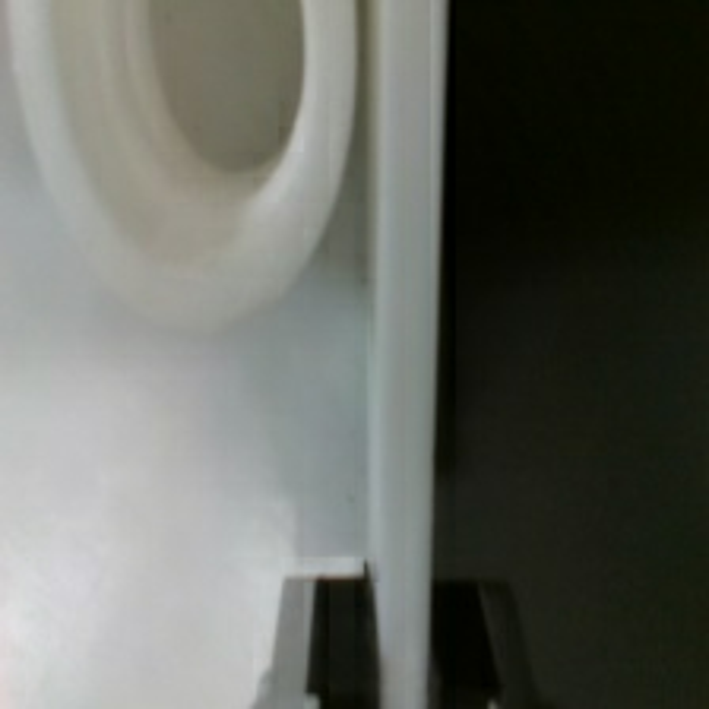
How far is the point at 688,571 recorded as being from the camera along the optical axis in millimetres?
107

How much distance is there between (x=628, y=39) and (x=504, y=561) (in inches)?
2.32

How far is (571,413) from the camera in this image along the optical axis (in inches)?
3.83

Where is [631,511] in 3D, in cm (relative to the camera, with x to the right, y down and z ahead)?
(5.6, 1.9, 10.3)

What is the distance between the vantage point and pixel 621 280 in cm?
9.2

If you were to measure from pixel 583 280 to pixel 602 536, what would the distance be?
3.3 cm

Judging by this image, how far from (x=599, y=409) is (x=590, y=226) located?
21 millimetres

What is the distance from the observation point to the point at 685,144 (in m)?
0.087

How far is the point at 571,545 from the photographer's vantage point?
104 mm

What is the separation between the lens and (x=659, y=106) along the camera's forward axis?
86 mm

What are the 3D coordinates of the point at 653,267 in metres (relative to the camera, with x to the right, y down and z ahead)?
(0.054, -0.008, 0.092)

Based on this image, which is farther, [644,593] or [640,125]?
[644,593]

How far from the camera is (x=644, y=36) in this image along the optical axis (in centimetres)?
8.3

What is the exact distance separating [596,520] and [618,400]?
1.5 cm

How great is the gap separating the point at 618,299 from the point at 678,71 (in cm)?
2.4

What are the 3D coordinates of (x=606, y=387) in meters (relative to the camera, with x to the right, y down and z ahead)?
(0.047, 0.004, 0.097)

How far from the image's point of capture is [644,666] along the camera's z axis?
0.368ft

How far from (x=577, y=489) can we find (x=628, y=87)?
1.73 inches

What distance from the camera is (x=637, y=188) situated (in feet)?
0.291
